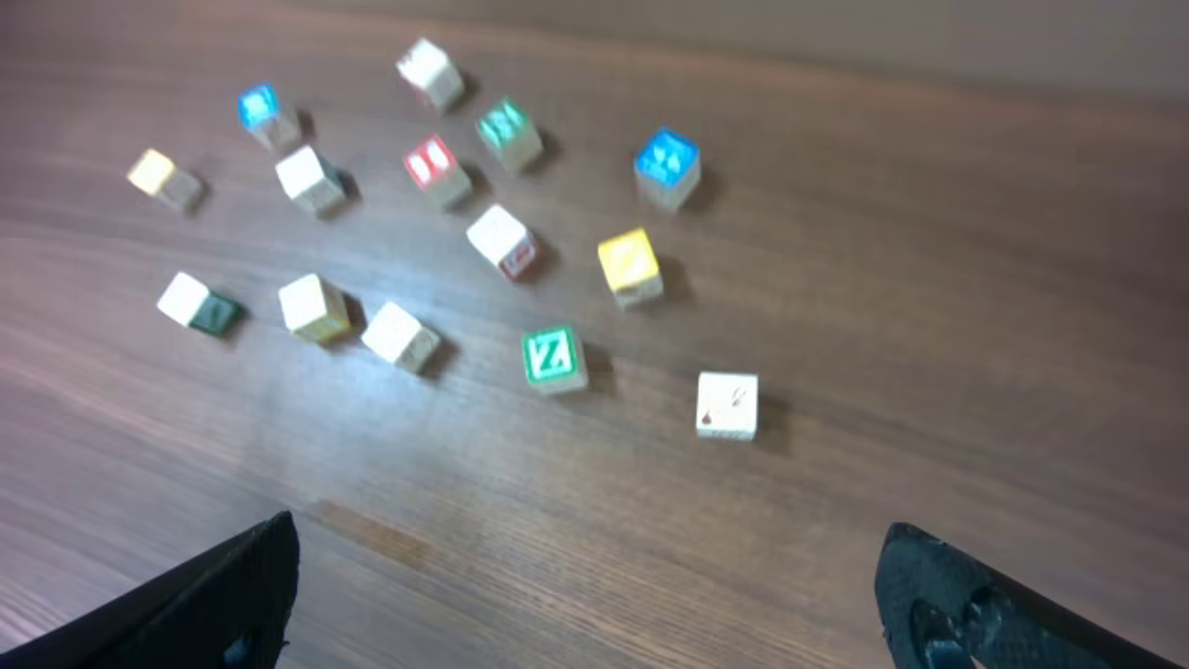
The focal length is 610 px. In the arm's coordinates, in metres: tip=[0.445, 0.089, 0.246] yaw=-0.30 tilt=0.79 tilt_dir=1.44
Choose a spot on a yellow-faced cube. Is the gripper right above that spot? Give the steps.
Yellow-faced cube: at (625, 251)
Going straight down, the gripper lands at: (668, 551)
Offset right in the image: about -0.018 m
Offset up in the image: about 0.166 m
Image right, in the arm's axes = (cos(yaw), sin(yaw)) = (cos(-0.30), sin(-0.30)) = (0.955, -0.296)
Image up, in the arm's axes = (-sin(yaw), cos(yaw)) = (0.296, 0.955)
Move = offset right * image right + offset up * image up = -0.018 * (0.955, -0.296) + 0.166 * (0.296, 0.955) = (0.032, 0.164) m
Goal = tip + move = (0.445, 0.089) + (0.032, 0.164) = (0.477, 0.253) m
Length of the move = sqrt(0.032^2 + 0.164^2) = 0.167 m
Lined up (within 0.02 m)? 0.167 >= 0.02, so no
